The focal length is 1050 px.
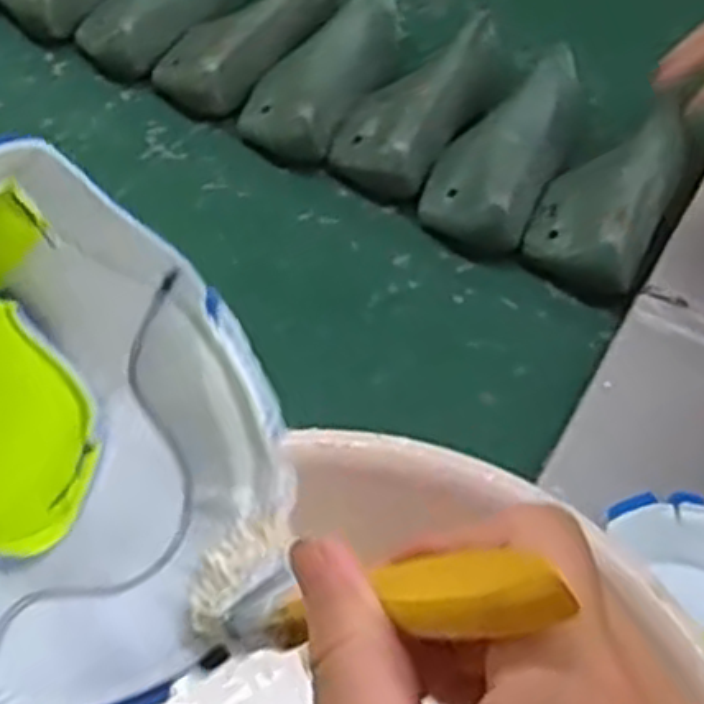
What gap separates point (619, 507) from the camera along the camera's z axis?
0.570 meters

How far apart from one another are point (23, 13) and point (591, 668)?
0.782 meters

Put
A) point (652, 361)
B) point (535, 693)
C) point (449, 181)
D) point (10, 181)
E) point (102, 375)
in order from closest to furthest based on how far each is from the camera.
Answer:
point (535, 693) < point (10, 181) < point (102, 375) < point (652, 361) < point (449, 181)

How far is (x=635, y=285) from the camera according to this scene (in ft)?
2.318

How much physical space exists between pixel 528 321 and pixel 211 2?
38.7 cm

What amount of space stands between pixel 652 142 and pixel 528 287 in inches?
5.06

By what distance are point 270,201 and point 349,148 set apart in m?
0.071

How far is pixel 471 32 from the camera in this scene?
0.781 meters

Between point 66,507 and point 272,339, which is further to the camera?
point 272,339

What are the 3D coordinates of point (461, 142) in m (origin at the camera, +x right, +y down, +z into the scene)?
(0.081, -0.155, 0.772)

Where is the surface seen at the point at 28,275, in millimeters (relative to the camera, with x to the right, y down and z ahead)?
(-94, -22, 301)

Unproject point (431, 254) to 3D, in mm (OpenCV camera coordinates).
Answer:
(56, -69, 738)

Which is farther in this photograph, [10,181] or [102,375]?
[102,375]

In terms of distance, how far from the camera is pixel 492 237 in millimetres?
708

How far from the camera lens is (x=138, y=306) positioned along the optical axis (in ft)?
1.050

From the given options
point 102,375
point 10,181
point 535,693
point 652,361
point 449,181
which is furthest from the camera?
point 449,181

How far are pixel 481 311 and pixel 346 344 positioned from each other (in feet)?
0.316

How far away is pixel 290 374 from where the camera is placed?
2.195 ft

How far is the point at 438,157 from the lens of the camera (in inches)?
30.29

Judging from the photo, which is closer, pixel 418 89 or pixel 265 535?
pixel 265 535

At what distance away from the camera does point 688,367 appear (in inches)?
26.02

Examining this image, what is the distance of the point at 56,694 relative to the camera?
0.293 m

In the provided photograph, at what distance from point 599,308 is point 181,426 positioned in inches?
17.25
